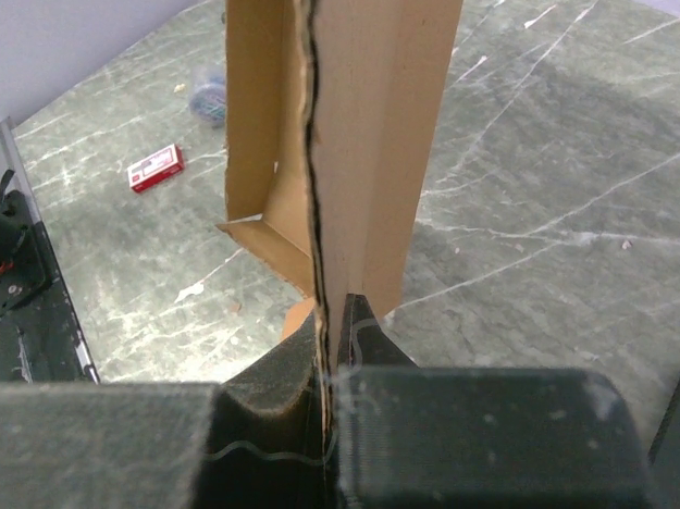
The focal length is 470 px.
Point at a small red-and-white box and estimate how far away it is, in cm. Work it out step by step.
Location: (161, 165)
Edges: (129, 182), (180, 155)
Span in the image = √((180 - 129)² + (182 - 155)²) = 58 px
Real span ≈ 7.4 cm
Distance from the camera = focal length × real span / span in the image = 470 × 7.4 / 58 = 60.0 cm
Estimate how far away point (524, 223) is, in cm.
42.9
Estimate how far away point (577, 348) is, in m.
0.365
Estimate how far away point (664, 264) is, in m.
0.378
